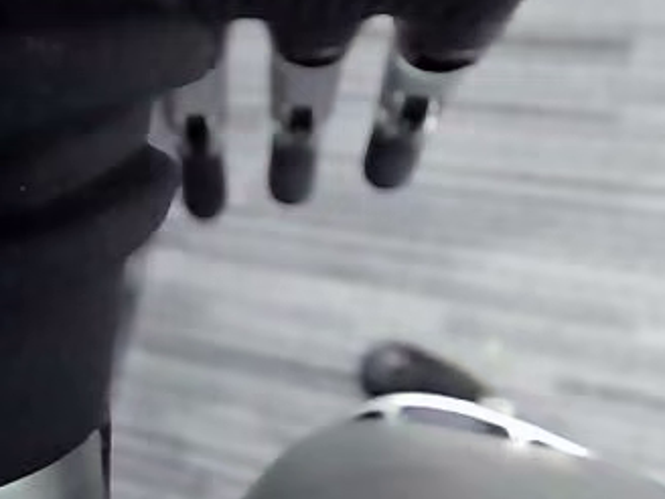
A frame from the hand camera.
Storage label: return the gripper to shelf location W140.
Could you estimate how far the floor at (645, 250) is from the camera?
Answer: Somewhere near 52.0 cm.
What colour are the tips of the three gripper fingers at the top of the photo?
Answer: The fingertips are dark grey to black.
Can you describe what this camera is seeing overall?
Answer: The view is a blurry look down past dark robot parts, with three fingers of a gripper reaching in from the top. Below them is a pale grey, streaky floor. At the bottom is a rounded grey shape with a white curved strip along its edge, and a dark rounded object just behind it.
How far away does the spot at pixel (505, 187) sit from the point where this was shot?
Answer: About 54.4 cm from the camera.
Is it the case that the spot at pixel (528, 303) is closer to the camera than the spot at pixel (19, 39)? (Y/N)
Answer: N.
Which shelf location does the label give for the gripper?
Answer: Shelf location W140.
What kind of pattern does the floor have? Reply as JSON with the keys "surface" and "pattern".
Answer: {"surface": "floor", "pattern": "streaky stripes"}
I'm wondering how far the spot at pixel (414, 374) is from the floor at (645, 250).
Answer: They're about 20.8 cm apart.
